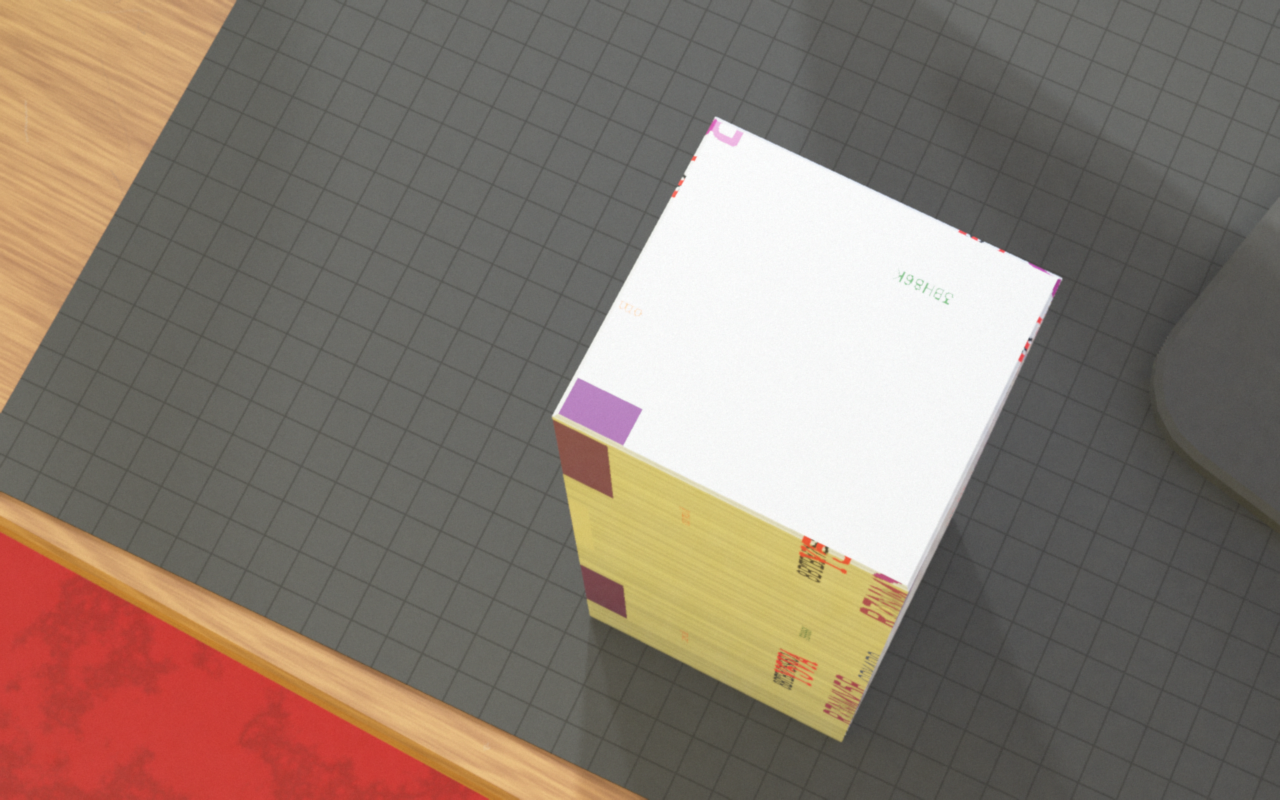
What distance is the box at pixel x=786, y=421 from the camera at? Measure in m. Use a full sentence.
The box at pixel x=786, y=421 lies at roughly 0.435 m from the camera.

How far is point x=347, y=766 from me, looking through this camera? Measure in m. Use a full sentence.
From the viewpoint of this photo, point x=347, y=766 is 1.442 m away.

Tell me whether point x=702, y=129 is closer to the camera than point x=838, y=425. (yes/no)
no

Can you tell how far point x=1248, y=501 is from the camera? Measure in m. Tell me briefly.
Point x=1248, y=501 is at a depth of 0.614 m.

Give me the range from the camera to point x=1278, y=399. Measure in m. Tell me briefly.
The camera's distance to point x=1278, y=399 comes out to 0.620 m.

Distance, point x=782, y=632 to point x=838, y=425? Measure in m. Tell me briefly.
The distance separating point x=782, y=632 and point x=838, y=425 is roughly 0.092 m.

